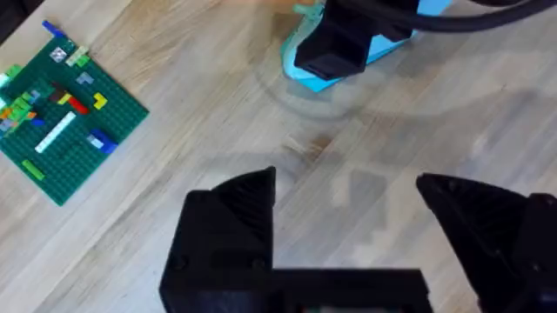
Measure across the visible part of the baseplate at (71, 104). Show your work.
Actual size: about 16.0 cm
Edges: (15, 164), (104, 71)
Apparent size = sqrt((104 - 15)^2 + (164 - 71)^2) = 129 px
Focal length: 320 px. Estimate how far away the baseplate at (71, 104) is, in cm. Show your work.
Depth = focal length * actual size / apparent size = 320 * 16.0 / 129 = 39.7 cm
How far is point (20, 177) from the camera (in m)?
0.40
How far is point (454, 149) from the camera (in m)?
0.40
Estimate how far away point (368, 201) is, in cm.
39.2
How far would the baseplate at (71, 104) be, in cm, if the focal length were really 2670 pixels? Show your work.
Depth = focal length * actual size / apparent size = 2670 * 16.0 / 129 = 331.2 cm
